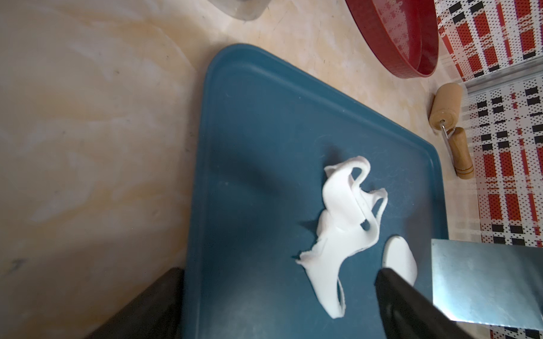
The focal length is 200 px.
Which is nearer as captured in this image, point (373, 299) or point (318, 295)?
point (318, 295)

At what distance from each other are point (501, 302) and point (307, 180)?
0.724 ft

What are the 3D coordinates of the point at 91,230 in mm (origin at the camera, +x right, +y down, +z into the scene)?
(-71, 22, 82)

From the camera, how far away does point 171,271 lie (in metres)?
0.09

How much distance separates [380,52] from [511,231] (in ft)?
2.09

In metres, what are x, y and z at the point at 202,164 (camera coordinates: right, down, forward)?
(-0.035, -0.002, 0.104)

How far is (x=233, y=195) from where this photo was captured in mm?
114

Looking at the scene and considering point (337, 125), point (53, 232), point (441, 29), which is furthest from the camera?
point (441, 29)

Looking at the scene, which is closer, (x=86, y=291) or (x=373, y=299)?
(x=86, y=291)

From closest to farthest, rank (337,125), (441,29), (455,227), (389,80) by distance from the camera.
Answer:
1. (337,125)
2. (389,80)
3. (455,227)
4. (441,29)

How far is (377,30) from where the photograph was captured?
0.22 metres

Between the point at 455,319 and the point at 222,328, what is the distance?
0.750 feet

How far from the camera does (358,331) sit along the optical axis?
0.16 m

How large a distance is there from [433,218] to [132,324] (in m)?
0.37

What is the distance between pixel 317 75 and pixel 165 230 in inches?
6.28

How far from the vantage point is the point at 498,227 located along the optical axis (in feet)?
1.73

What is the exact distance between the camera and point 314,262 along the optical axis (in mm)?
138

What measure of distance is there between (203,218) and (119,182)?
0.04 metres

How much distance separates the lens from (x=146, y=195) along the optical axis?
0.09m

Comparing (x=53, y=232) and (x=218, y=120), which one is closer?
(x=53, y=232)

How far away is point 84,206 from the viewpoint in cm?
8.2

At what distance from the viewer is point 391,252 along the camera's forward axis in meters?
0.20

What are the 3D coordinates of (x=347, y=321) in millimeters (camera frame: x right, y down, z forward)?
(60, 112, 156)
